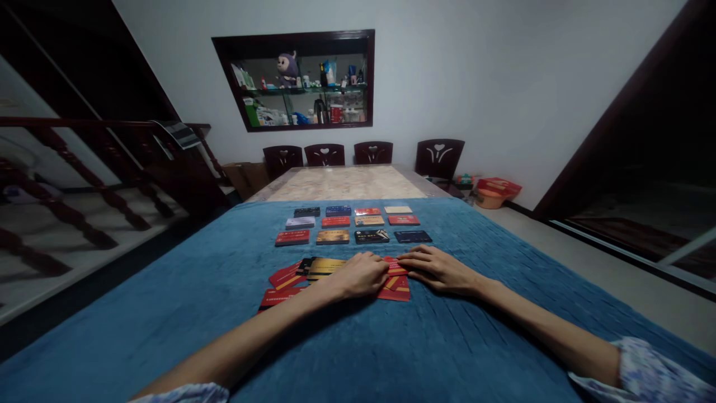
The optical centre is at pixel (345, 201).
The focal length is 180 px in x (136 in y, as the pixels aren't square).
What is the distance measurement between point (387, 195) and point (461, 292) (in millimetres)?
536

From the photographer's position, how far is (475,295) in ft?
0.93

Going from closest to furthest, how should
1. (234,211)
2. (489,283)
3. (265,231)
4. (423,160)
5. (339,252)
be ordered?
(489,283), (339,252), (265,231), (234,211), (423,160)

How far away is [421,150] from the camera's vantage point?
183.7 centimetres

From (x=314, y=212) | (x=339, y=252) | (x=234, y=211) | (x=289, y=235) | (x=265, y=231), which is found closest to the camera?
(x=339, y=252)

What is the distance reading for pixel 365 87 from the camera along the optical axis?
1657 millimetres

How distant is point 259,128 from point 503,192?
276.7 centimetres

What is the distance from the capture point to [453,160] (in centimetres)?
172.5

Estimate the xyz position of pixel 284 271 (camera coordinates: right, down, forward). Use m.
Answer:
(-0.130, 0.199, 0.376)

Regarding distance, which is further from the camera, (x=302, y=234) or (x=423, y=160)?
(x=423, y=160)

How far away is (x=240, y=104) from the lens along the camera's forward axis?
5.543 ft

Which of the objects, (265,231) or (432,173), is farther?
(432,173)

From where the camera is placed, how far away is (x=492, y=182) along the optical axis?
1.93 meters

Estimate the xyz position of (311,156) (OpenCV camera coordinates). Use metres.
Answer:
(-0.362, -0.647, 1.890)

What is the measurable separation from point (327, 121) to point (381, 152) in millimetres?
715

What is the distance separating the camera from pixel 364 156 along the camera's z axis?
6.222 ft

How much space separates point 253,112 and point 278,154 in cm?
55.8

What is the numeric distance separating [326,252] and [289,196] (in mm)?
501

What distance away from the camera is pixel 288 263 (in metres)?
0.40

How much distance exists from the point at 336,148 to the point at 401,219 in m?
1.55

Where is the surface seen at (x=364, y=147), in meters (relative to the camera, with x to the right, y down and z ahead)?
(0.203, -0.766, 1.858)

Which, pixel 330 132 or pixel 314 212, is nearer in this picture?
pixel 314 212

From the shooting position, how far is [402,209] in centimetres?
63.2
